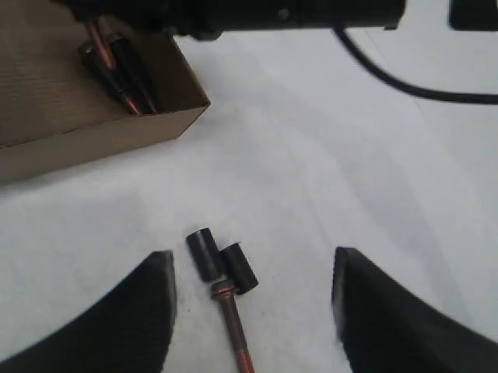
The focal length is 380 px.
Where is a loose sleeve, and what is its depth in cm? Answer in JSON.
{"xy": [240, 266], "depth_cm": 28.3}
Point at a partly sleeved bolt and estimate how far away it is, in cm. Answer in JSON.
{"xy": [232, 327], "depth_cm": 26.6}
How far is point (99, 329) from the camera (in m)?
0.075
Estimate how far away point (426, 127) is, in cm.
66.5
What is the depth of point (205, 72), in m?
0.386
